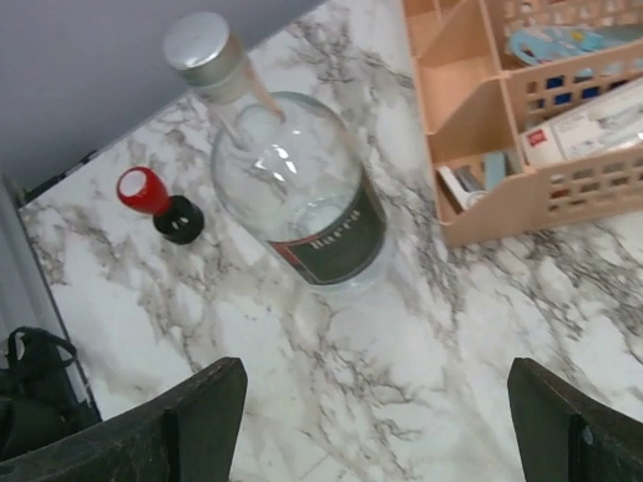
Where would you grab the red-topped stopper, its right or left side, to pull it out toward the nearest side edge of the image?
left
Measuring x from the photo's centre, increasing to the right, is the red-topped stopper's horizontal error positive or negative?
negative
